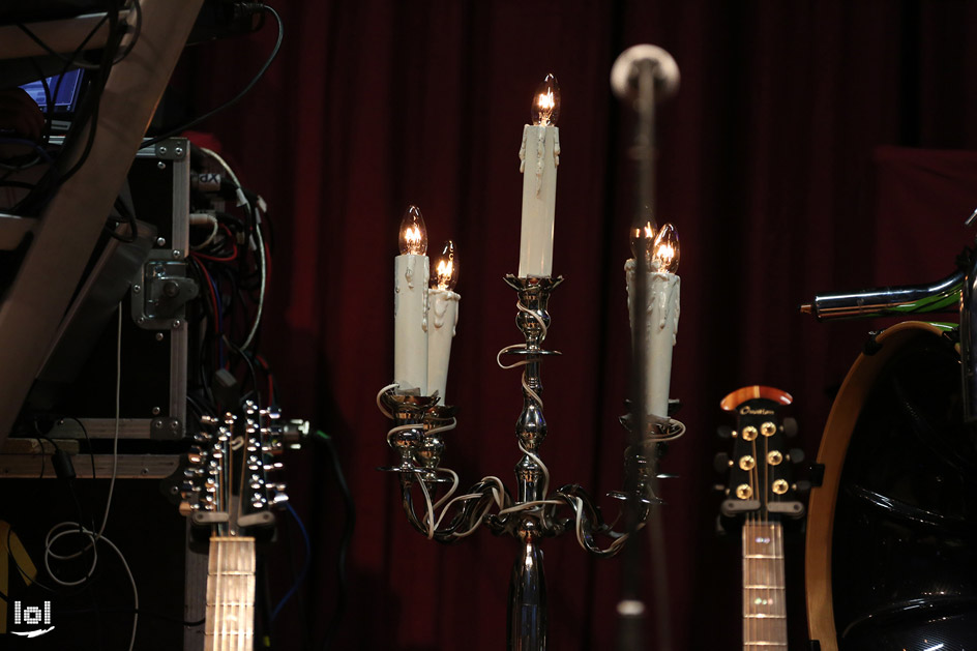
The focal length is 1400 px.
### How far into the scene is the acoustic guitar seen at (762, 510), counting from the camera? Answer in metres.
The camera is 1.708 m from the acoustic guitar seen at (762, 510).

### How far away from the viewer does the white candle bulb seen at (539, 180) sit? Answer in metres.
The camera is 1.608 m from the white candle bulb seen at (539, 180).

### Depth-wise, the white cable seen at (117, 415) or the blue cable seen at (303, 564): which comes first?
That's the white cable.

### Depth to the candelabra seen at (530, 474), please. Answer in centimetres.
167.4 cm, roughly.

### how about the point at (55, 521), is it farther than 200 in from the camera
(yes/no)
No.

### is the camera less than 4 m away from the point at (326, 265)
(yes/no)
Yes.

